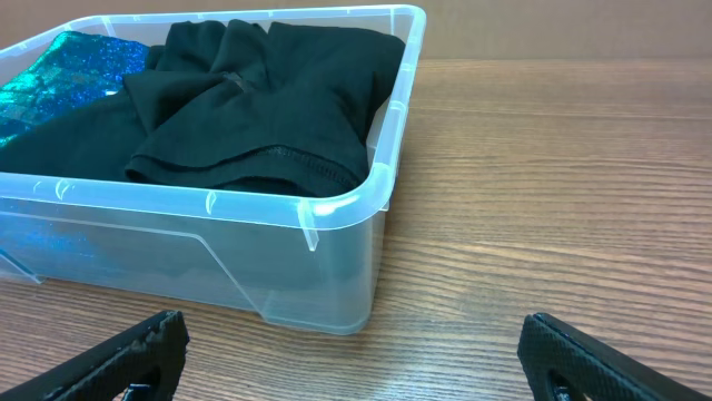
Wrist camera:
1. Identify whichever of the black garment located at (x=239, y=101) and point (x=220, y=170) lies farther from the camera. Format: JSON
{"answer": "black garment located at (x=239, y=101)"}
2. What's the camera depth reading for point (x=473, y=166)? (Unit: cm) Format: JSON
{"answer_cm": 36.5}
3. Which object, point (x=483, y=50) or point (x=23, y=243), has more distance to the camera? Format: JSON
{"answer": "point (x=483, y=50)"}
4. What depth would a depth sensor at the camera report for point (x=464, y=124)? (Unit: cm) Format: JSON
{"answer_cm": 42.3}
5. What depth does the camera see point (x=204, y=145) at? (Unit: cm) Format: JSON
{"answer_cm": 18.1}
